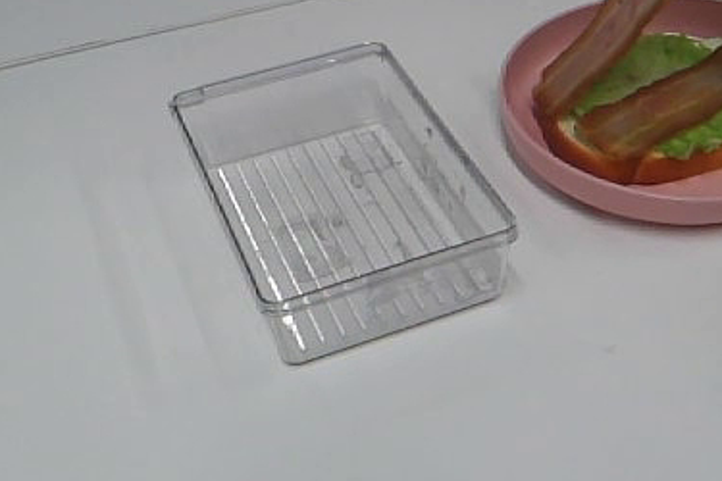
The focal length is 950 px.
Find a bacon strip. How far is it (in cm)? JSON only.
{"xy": [580, 70], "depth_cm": 55.6}
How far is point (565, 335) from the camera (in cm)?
48.2
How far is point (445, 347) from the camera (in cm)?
48.0
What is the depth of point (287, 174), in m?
0.573
